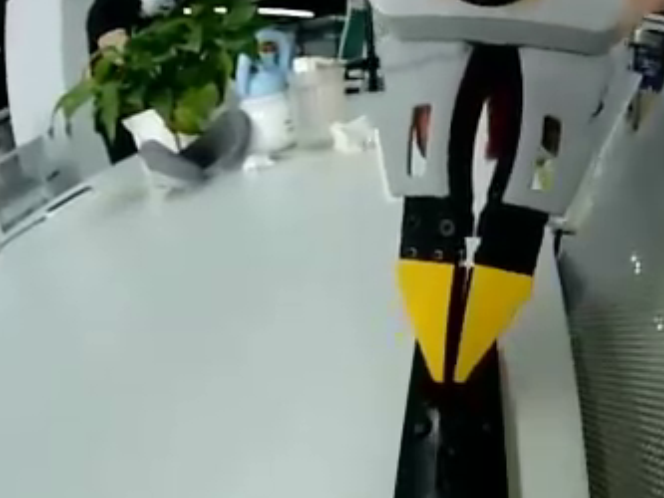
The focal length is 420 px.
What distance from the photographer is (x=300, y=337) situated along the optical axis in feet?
0.741

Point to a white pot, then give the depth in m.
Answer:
(152,130), 0.631 m

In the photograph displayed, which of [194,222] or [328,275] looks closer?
[328,275]

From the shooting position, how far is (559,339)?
183 millimetres

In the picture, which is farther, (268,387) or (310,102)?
(310,102)

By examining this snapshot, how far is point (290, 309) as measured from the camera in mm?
254

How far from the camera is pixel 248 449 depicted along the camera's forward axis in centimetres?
16.3

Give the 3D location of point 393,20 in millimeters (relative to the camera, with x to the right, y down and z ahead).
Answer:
(14, -76, 125)

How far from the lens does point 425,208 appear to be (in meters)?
0.143

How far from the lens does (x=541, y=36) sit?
0.112m

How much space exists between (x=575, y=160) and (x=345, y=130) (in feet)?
1.612

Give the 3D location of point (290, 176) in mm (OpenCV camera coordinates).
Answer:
(-56, -92, 530)

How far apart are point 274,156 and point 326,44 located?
594.9 centimetres

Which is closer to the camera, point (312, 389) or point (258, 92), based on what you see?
point (312, 389)

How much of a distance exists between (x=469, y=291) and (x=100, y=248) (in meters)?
0.460

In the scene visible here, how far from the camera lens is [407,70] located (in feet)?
0.469

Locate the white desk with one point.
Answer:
[136,421]

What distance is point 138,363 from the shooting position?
9.28 inches

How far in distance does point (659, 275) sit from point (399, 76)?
146 millimetres
